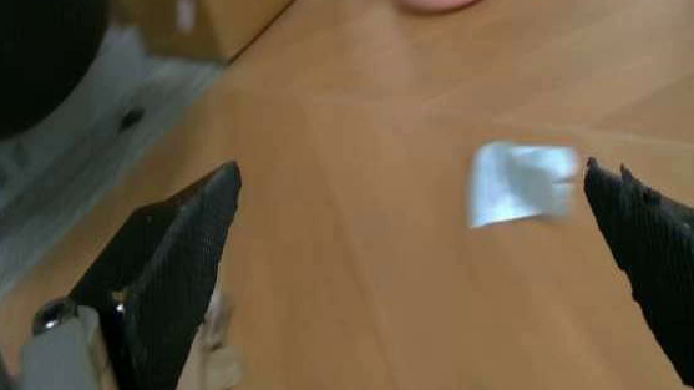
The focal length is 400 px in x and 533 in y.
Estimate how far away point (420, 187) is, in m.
0.444
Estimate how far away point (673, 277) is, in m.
0.090
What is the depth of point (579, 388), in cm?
29.5
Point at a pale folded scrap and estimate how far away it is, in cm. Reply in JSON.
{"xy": [521, 181], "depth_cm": 41.0}
